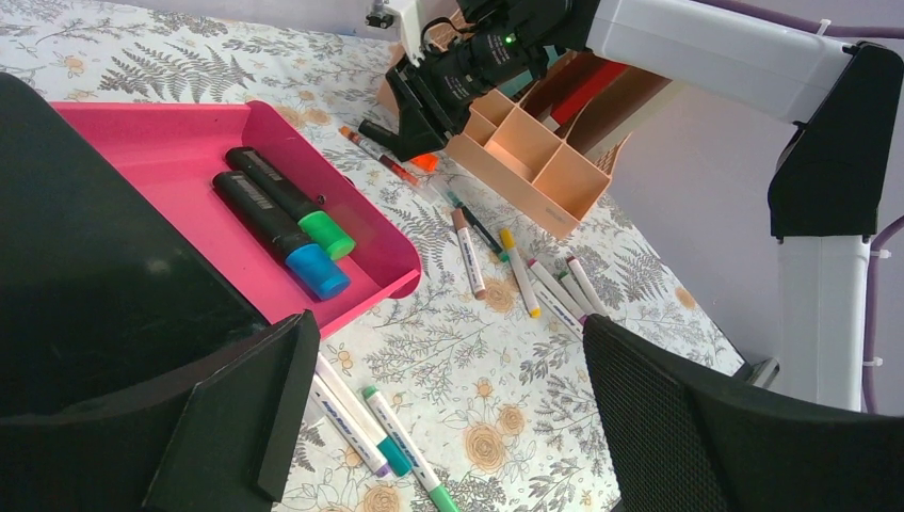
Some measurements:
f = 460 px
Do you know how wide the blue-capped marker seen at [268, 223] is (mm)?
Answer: about 22 millimetres
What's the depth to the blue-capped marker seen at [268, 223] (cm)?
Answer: about 27.6 centimetres
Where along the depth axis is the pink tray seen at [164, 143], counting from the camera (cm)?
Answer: about 27.7 centimetres
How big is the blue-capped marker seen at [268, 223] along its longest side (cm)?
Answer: about 10.7 centimetres
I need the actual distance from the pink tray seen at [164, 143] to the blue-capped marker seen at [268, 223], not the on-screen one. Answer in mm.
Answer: about 81 millimetres
